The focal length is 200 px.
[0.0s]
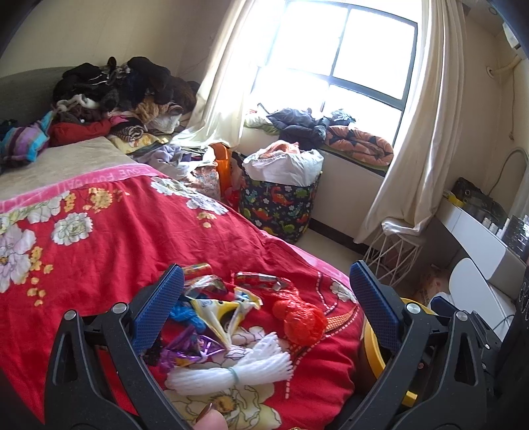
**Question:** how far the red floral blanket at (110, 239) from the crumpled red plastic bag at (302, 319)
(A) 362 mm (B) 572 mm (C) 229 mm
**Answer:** (A)

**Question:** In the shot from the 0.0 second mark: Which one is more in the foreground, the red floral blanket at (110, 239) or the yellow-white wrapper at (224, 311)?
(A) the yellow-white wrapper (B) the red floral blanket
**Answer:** (A)

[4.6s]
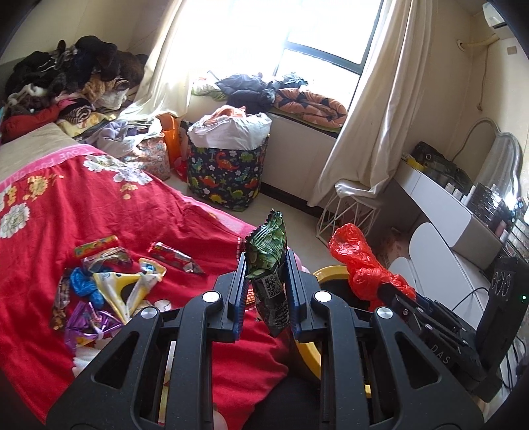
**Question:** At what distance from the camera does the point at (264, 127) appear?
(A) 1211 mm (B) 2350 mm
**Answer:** (A)

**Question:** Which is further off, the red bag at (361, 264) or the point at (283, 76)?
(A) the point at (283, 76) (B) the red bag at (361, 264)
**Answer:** (A)

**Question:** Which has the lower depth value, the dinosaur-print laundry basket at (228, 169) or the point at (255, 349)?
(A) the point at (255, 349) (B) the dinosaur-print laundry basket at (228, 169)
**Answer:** (A)

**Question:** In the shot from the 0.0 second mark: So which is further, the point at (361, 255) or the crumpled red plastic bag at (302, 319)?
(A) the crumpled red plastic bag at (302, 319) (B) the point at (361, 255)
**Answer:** (B)

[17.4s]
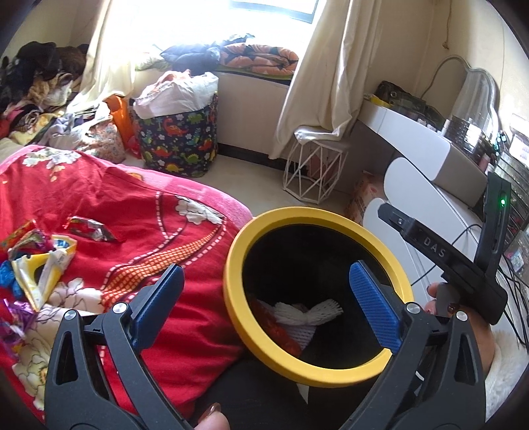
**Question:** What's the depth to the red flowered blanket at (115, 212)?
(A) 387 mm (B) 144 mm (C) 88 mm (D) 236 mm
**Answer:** (D)

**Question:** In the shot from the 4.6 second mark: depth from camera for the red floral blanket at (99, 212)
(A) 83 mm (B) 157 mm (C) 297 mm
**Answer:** (C)

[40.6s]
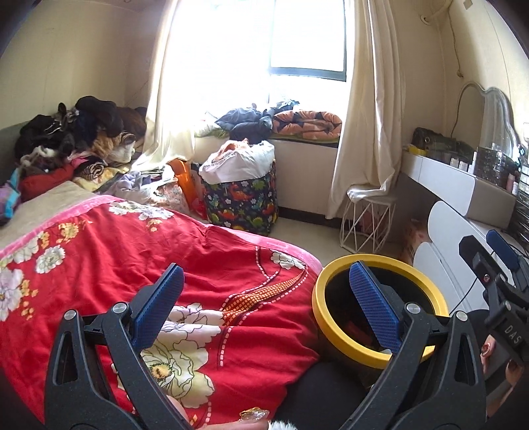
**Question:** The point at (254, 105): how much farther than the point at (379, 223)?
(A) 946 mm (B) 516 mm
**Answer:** (B)

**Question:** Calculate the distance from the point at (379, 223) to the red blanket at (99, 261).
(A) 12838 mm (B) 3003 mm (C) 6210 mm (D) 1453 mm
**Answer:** (D)

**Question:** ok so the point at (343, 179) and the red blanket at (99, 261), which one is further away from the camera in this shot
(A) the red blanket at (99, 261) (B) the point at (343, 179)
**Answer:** (B)

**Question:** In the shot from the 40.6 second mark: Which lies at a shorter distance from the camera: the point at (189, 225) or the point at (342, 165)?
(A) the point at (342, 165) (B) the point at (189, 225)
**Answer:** (B)

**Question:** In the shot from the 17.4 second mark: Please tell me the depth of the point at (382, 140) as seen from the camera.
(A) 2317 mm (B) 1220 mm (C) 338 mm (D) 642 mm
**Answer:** (B)

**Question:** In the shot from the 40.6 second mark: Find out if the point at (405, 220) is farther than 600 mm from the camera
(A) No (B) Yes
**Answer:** (B)

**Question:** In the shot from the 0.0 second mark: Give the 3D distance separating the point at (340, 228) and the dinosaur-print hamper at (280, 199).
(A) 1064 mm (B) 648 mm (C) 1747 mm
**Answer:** (B)

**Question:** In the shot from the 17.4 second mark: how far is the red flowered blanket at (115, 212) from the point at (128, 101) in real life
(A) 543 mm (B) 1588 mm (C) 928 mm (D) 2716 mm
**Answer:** (B)

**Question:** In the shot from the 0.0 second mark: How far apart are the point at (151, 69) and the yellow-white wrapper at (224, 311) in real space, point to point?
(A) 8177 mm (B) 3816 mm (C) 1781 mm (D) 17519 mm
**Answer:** (C)

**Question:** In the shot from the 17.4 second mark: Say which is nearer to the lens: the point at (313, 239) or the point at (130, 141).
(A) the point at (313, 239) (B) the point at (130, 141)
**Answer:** (A)

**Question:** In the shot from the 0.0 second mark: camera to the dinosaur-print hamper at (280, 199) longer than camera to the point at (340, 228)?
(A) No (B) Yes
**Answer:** (A)

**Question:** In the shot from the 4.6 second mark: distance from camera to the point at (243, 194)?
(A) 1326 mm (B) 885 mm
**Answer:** (A)

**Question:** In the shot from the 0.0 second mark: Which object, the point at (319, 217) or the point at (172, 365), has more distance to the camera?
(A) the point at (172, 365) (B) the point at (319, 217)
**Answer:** (B)

